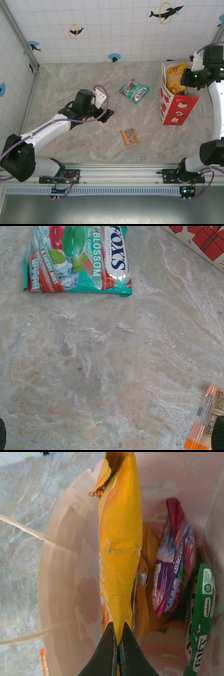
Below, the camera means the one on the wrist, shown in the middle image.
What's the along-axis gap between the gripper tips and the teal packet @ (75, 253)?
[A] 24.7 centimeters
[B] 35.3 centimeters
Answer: [A]
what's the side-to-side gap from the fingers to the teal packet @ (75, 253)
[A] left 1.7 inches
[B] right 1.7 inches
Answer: [A]
